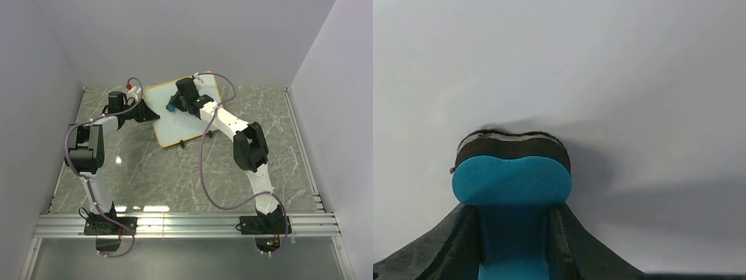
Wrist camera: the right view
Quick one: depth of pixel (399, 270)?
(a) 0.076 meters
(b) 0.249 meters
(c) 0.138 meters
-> a
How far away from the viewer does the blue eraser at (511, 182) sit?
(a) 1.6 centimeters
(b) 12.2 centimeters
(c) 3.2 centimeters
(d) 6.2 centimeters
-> b
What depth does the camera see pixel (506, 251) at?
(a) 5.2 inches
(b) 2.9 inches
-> a
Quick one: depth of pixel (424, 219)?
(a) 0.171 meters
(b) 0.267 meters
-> a
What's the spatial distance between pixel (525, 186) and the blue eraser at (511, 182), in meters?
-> 0.004 meters.
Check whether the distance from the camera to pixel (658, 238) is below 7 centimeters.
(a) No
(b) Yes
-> a
